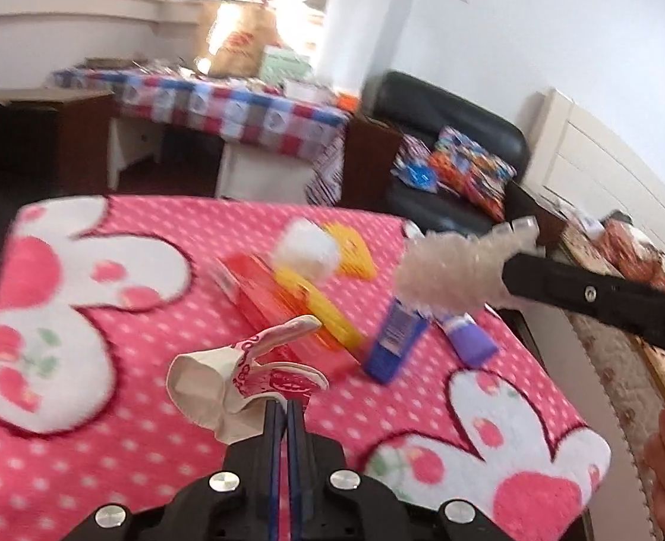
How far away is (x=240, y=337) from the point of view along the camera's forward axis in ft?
0.875

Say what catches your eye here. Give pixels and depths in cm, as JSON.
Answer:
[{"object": "pink dotted tablecloth", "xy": [145, 485], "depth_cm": 14.8}, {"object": "crumpled red-and-white paper wrapper", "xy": [240, 382], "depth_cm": 12.9}, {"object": "red box", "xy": [255, 295], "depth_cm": 27.6}]

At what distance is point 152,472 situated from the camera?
156 millimetres

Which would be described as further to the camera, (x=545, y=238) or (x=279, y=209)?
(x=545, y=238)

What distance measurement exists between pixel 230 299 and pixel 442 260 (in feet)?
0.627

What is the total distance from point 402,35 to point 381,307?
1.801m

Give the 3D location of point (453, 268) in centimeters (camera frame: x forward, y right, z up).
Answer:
(16.1, 5.5, 0.2)

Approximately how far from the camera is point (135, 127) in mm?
1423

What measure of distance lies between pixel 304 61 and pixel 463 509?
167.8cm

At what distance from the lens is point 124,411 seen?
0.587 ft

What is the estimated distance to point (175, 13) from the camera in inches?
64.42

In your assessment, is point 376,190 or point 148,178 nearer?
point 376,190

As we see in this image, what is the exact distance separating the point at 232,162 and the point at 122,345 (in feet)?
4.166

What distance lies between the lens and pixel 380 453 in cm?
22.0

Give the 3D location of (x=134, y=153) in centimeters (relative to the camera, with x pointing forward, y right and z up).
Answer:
(151.2, -91.8, 59.0)

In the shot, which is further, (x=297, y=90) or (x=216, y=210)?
(x=297, y=90)

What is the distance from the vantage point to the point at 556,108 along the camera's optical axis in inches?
59.52

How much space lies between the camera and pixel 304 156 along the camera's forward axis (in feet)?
4.218
